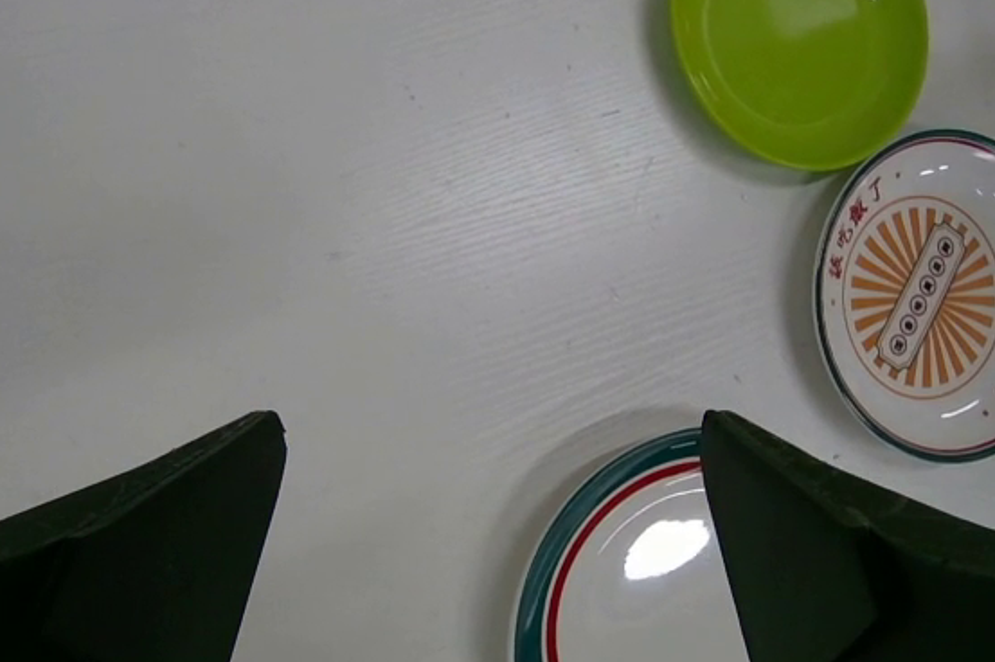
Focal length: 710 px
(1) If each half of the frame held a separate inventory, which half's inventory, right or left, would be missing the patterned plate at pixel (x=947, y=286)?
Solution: Left.
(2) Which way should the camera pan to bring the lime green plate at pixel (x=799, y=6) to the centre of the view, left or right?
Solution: Right.
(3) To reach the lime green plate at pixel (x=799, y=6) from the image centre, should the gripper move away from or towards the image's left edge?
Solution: Away from.
